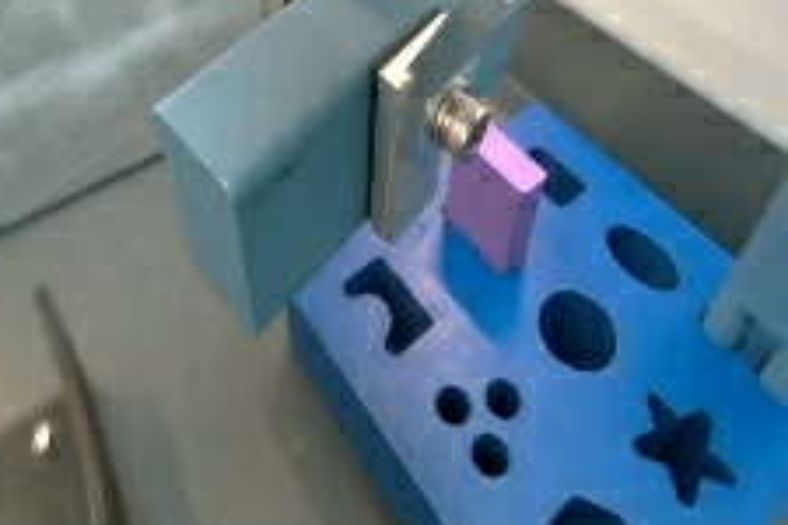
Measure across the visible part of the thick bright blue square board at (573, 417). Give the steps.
Real span: about 18.2 cm
Opposite edges: (406, 523), (702, 337)
Span in pixels = sqrt((702 - 406)^2 + (523 - 337)^2) = 350 px
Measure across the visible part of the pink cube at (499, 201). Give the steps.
Real span: about 5.4 cm
Opposite edges: (467, 234), (536, 165)
Span in pixels = sqrt((536 - 467)^2 + (234 - 165)^2) = 98 px
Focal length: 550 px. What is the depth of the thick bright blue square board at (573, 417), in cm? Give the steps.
Distance from the camera = focal length * real span / span in pixels = 550 * 18.2 / 350 = 28.6 cm
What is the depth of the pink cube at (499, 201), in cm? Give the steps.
Distance from the camera = focal length * real span / span in pixels = 550 * 5.4 / 98 = 30.3 cm
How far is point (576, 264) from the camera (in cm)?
33.0
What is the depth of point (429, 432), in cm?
27.6
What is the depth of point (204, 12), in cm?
47.7
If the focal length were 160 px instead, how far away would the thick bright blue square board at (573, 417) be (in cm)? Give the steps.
Distance from the camera = focal length * real span / span in pixels = 160 * 18.2 / 350 = 8.3 cm
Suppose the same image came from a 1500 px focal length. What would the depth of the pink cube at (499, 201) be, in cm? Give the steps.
Distance from the camera = focal length * real span / span in pixels = 1500 * 5.4 / 98 = 82.7 cm
